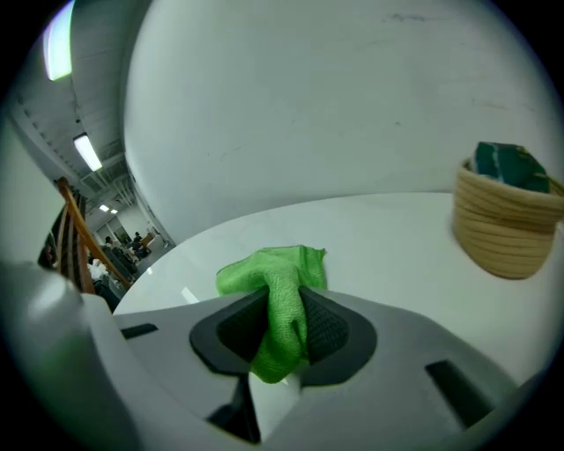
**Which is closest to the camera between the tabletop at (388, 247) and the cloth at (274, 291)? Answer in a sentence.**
The cloth is nearer.

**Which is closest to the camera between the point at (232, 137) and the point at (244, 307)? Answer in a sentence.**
The point at (244, 307) is nearer.

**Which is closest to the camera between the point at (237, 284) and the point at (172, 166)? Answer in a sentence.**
The point at (237, 284) is nearer.

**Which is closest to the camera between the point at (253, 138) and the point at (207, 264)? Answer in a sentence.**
The point at (207, 264) is nearer.

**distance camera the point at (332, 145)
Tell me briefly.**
Somewhere near 8.8 in.

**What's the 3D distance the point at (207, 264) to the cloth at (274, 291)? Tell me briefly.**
Somewhere around 8.0 in.

